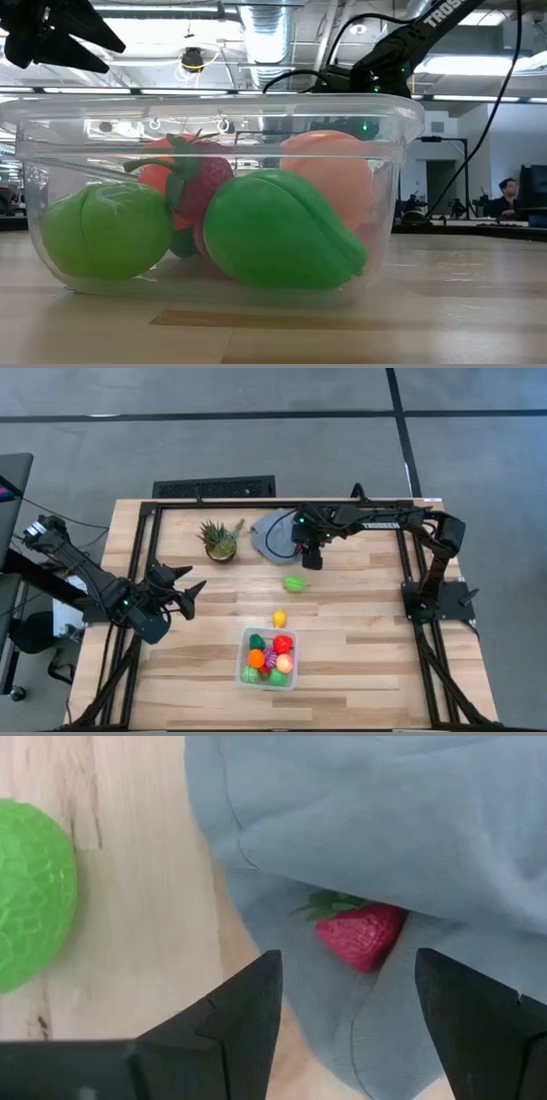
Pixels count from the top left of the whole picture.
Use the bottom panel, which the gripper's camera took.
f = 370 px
Q: can u tell if the grey cloth at pixel [426, 821] is left or right of gripper
A: Right
Q: In the direction the gripper is pointing, how far off is the strawberry at pixel [361, 933]?
A: Approx. 17 mm
Q: Could you work out how far sideways the hand must move to line up with the strawberry at pixel [361, 933]?
A: 5 mm right
